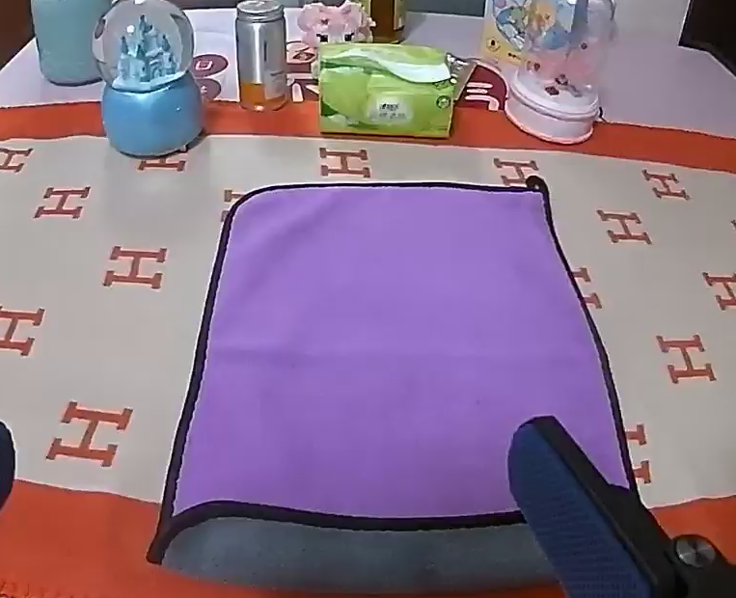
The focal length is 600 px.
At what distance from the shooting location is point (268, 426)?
357 mm

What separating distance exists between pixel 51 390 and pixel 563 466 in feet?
1.18

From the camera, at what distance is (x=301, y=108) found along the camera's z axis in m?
0.61

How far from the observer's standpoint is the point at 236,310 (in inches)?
16.36

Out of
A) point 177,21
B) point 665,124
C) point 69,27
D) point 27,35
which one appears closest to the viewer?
point 177,21

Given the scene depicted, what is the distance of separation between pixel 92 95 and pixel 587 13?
56.2 cm

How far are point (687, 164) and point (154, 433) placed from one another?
2.047ft

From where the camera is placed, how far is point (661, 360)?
42.5 centimetres

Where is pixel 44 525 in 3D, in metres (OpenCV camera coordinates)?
(-0.184, 0.140, 0.296)

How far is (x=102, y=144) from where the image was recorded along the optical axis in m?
0.55

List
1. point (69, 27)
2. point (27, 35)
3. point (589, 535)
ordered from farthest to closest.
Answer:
point (27, 35)
point (69, 27)
point (589, 535)

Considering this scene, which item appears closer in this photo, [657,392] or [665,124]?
[657,392]

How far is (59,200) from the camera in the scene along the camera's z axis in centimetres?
48.7

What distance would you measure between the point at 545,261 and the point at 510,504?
0.21 meters

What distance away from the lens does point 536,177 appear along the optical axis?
55.9cm

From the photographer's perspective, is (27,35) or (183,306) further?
(27,35)

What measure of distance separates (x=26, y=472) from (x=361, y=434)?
8.36 inches

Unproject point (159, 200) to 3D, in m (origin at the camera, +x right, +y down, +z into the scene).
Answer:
(-0.183, -0.087, 0.496)

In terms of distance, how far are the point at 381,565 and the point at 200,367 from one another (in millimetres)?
177

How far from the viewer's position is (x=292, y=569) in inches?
11.52

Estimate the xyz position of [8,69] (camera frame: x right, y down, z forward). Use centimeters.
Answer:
(-48.4, -31.4, 66.0)

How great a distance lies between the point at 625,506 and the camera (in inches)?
3.42

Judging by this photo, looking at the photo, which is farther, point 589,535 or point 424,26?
point 424,26
